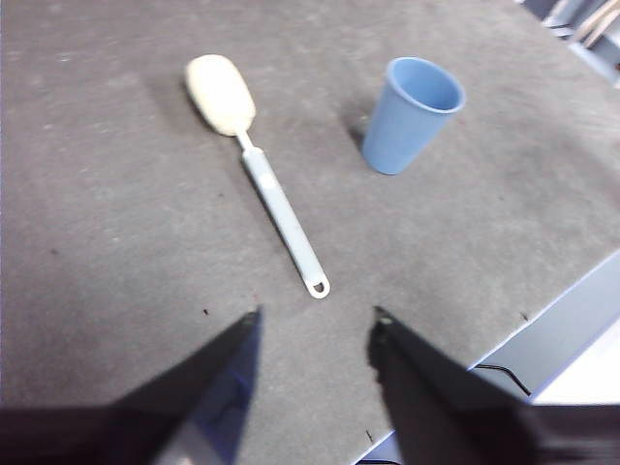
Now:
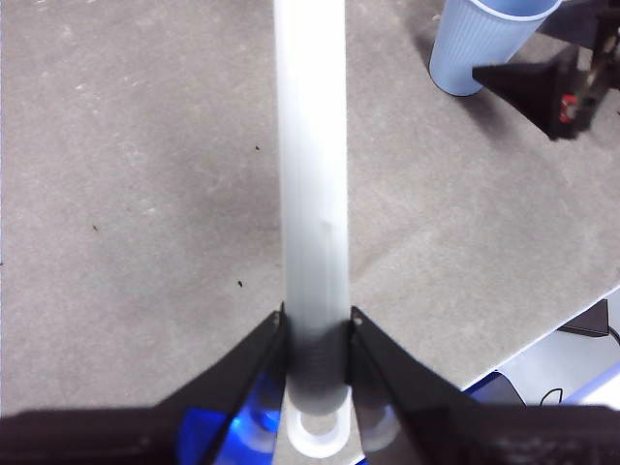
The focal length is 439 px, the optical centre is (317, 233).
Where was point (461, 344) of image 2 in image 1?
hidden
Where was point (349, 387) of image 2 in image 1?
moved
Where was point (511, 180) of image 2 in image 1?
[432, 239]
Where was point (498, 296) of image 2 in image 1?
[434, 330]
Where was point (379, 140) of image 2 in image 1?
[327, 200]
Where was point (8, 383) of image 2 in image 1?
out of view
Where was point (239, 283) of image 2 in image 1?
[205, 311]
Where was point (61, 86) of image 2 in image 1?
[28, 123]
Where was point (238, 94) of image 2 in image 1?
[204, 151]
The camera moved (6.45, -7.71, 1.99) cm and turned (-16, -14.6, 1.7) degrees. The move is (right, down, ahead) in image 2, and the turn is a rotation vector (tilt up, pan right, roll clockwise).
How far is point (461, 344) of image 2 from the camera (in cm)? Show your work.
Same point in image 1: hidden, so can't triangulate
Depth ≈ 34.3 cm
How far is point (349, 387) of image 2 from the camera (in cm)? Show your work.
Same point in image 1: it moved, so can't triangulate
Depth ≈ 12.3 cm
